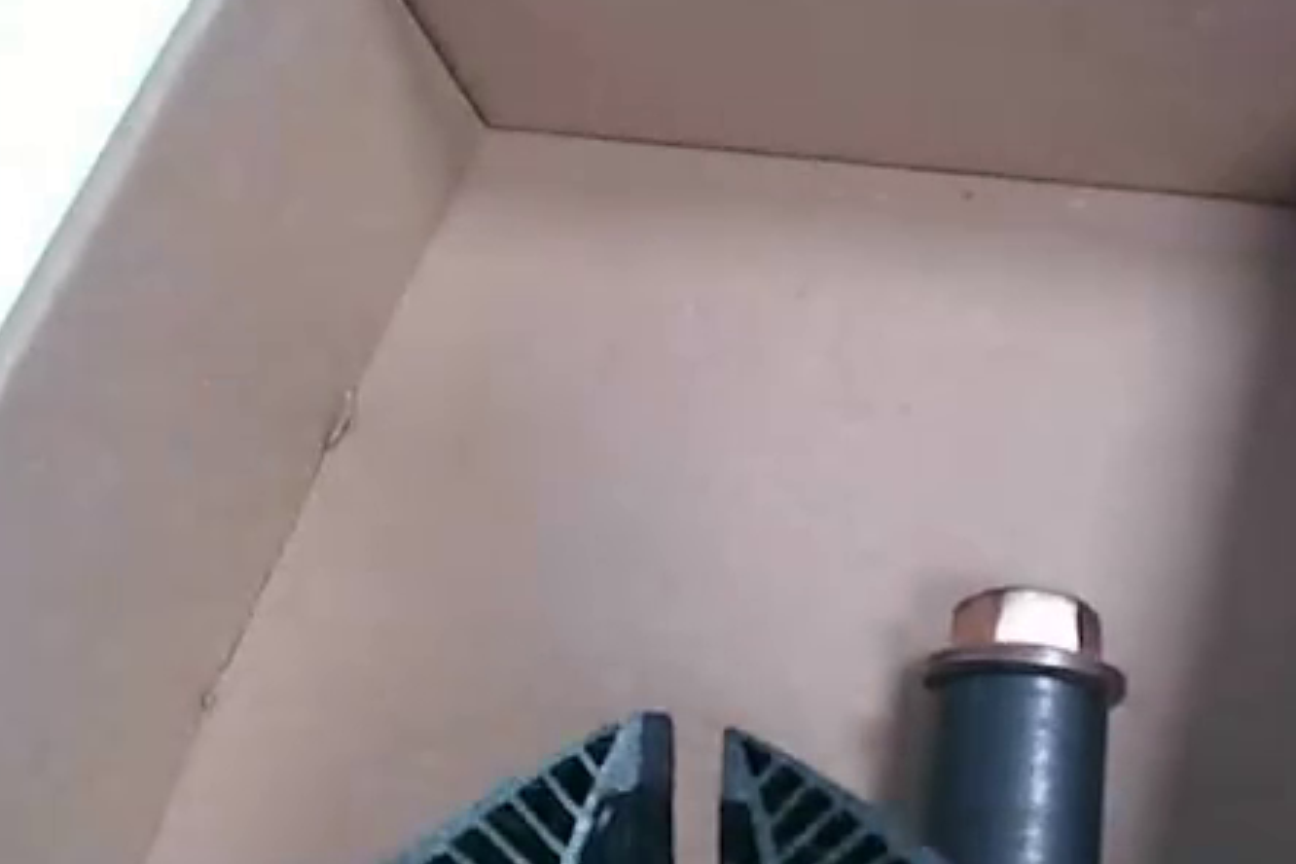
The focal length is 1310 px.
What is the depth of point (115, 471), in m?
0.166
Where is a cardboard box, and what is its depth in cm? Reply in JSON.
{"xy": [86, 512], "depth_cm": 16.3}
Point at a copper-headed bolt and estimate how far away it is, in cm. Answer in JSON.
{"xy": [1023, 631], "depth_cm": 15.4}
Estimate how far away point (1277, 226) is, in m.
0.191
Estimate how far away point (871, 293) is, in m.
0.199
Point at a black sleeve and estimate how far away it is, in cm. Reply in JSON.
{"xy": [1031, 862], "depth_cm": 14.2}
